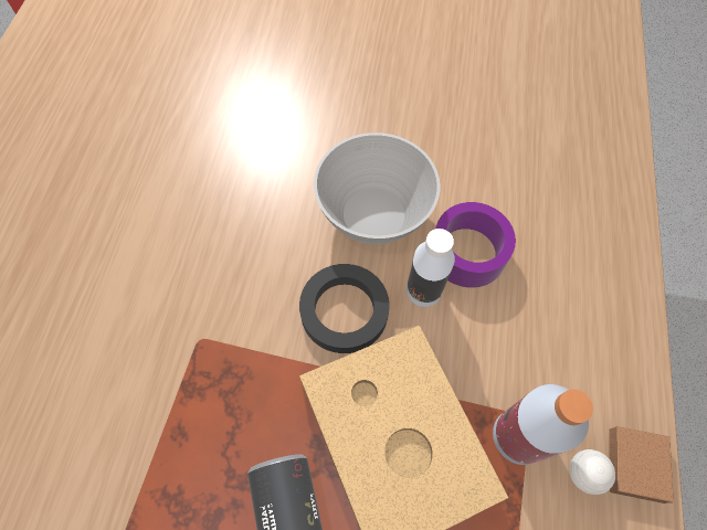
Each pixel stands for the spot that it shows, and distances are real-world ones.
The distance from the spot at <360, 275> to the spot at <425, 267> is 11 centimeters.
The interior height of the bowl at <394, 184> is 8 centimeters.
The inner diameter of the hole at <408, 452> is 5 centimeters.
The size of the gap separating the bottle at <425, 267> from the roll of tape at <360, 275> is 3 centimeters.
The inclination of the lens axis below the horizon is 64 degrees.
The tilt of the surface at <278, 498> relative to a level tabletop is 4 degrees.
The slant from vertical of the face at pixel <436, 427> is 90 degrees.
